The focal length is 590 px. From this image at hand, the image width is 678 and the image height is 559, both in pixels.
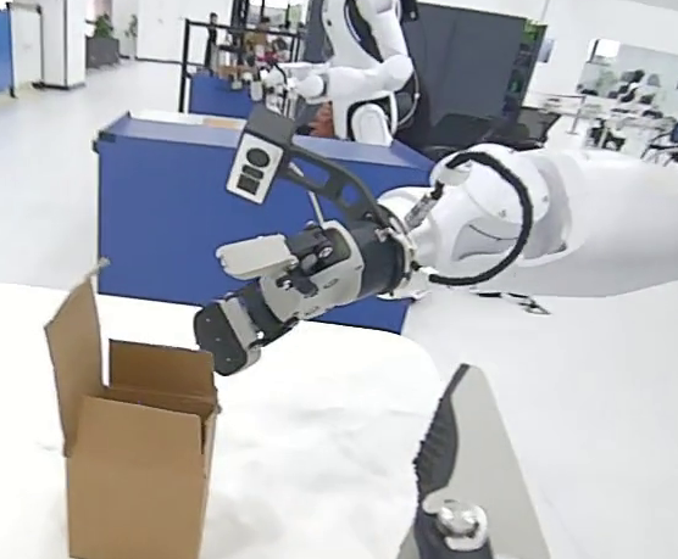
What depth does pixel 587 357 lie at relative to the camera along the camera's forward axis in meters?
2.738

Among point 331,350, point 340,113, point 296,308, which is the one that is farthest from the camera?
point 340,113

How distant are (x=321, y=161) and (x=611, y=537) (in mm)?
1609

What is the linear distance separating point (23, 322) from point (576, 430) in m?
1.997

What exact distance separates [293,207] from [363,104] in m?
1.549

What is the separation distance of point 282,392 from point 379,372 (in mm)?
126

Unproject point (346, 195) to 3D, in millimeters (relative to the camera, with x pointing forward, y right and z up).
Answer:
(478, 5, 64)

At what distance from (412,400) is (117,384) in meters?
0.330

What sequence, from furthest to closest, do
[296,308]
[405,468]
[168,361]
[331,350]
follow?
[331,350]
[405,468]
[296,308]
[168,361]

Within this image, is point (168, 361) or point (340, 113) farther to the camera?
point (340, 113)

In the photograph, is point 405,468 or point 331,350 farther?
point 331,350

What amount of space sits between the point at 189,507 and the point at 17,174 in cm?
423.4

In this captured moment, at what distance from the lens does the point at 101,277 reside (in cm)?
107.3

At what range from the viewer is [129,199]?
1.034 m

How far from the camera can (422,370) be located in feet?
2.162

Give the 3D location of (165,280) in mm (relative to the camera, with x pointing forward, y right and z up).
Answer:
(1096, -327, 2)

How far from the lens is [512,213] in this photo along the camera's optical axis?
1.504 ft

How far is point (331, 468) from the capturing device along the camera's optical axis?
1.524ft

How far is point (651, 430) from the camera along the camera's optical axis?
2.256 metres

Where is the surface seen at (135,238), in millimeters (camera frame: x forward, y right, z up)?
(1060, -372, 82)

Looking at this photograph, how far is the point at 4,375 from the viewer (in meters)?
0.474

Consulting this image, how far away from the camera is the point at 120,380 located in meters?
0.354

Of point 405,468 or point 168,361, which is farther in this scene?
point 405,468
